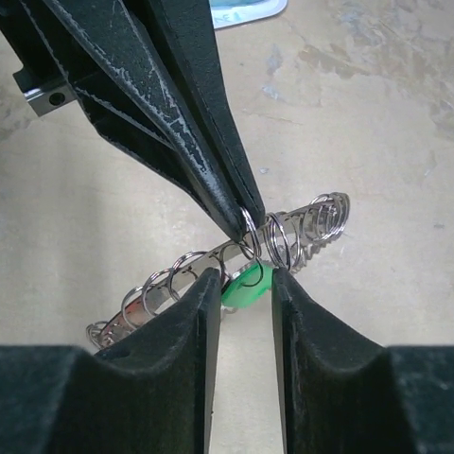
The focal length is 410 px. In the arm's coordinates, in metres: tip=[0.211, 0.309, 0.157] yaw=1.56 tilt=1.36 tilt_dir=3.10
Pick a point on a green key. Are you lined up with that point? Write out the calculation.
Green key: at (244, 290)
Spot straight below the gripper: (245, 278)
Offset right in the image ≈ 0.001 m
Offset up in the image ≈ -0.002 m
Image right, in the arm's axes = (cos(yaw), sin(yaw)) = (cos(1.56), sin(1.56)) = (0.011, 1.000)
Image up, in the arm's axes = (-sin(yaw), cos(yaw)) = (-1.000, 0.011)
Move = offset right × image right + offset up × image up = 0.001 × (0.011, 1.000) + (-0.002) × (-1.000, 0.011) = (0.002, 0.001) m
Goal = tip + move = (0.211, 0.309) + (0.002, 0.001) = (0.213, 0.310) m
Length of the move = √(0.002² + 0.001²) = 0.002 m
Lined up (within 0.02 m)? 0.002 < 0.02, so yes
